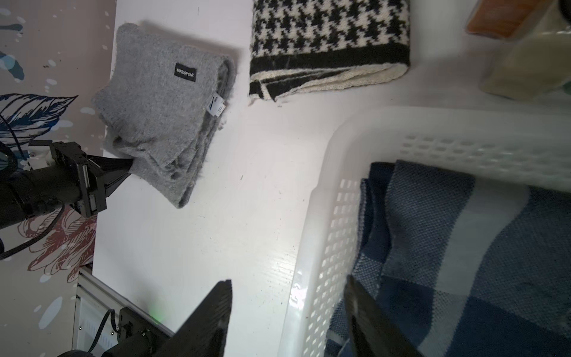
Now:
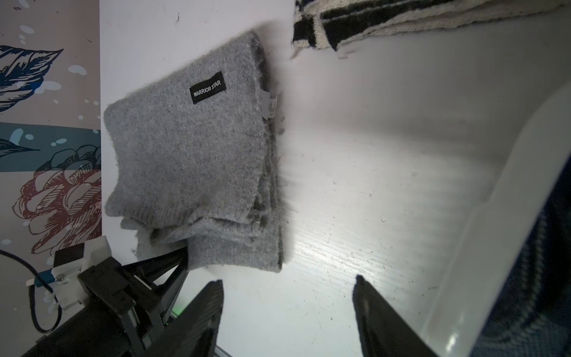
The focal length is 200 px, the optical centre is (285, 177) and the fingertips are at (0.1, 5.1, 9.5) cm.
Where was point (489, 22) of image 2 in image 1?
[361, 86]
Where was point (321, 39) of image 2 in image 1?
[266, 94]
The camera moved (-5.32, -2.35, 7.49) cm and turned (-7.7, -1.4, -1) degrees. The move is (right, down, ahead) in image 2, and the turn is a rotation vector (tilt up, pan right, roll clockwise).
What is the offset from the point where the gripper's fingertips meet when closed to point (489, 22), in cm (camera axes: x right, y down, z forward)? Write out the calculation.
Same point in image 1: (361, 86)
Lens distortion: small
Without the rotation = (361, 86) rotated by (7.7, 1.4, 1) degrees = (375, 52)
Parallax in x = 375 - 489 = -114 px
Pixels from centre = 375 - 285 = 90 px
Depth = (focal length * move right - pixels from centre * move ahead) / parallax = (200 * (-5.32) - 90 * 7.49) / (-114) = (-1064 - 674.1) / (-114) = -1738.1 / (-114) = 15.2 cm
Right of the camera ~ 15.6 cm
Down from the camera ~ -11.0 cm
From the fingertips = (right, down, depth) - fingertips = (15.6, -11.0, 15.2) - (0.1, 5.1, 9.5) = (15.5, -16.1, 5.7) cm
Between the fingers? no
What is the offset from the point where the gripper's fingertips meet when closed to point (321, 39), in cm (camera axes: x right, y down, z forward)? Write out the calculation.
Same point in image 1: (266, 94)
Lens distortion: small
Without the rotation = (266, 94) rotated by (7.7, 1.4, 1) degrees = (272, 60)
Parallax in x = 272 - 321 = -49 px
Pixels from centre = 272 - 285 = -13 px
Depth = (focal length * move right - pixels from centre * move ahead) / parallax = (200 * (-5.32) - (-13) * 7.49) / (-49) = (-1064 - (-97.37)) / (-49) = -966.63 / (-49) = 19.7 cm
Right of the camera ~ 3.5 cm
Down from the camera ~ -12.7 cm
From the fingertips = (right, down, depth) - fingertips = (3.5, -12.7, 19.7) - (0.1, 5.1, 9.5) = (3.4, -17.8, 10.2) cm
Between the fingers? no
